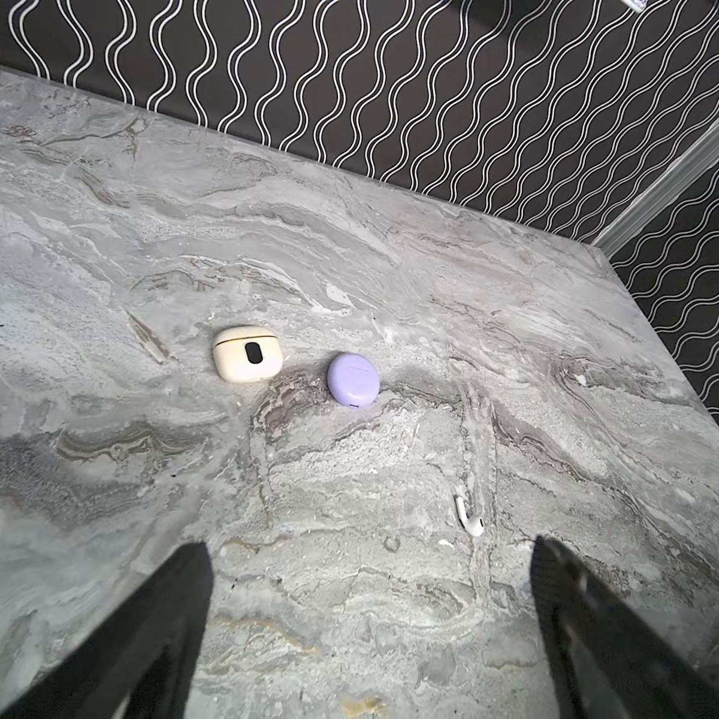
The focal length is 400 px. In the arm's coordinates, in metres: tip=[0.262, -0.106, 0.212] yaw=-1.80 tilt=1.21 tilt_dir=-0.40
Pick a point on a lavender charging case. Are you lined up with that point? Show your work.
Lavender charging case: at (355, 380)
Going straight down, the gripper lands at: (225, 653)
Error right in the picture ≈ 0.069 m
Error up in the picture ≈ 0.185 m
Picture right, in the arm's axes = (cos(yaw), sin(yaw)) = (cos(-1.80), sin(-1.80)) = (-0.227, -0.974)
Picture up, in the arm's axes = (-sin(yaw), cos(yaw)) = (0.974, -0.227)
Move = error right × picture right + error up × picture up = 0.069 × (-0.227, -0.974) + 0.185 × (0.974, -0.227) = (0.165, -0.109) m
Goal = tip + move = (0.262, -0.106) + (0.165, -0.109) = (0.427, -0.215) m
Distance to move = √(0.165² + (-0.109)²) = 0.198 m
Lined up (within 0.02 m)? 0.198 ≥ 0.02, so no
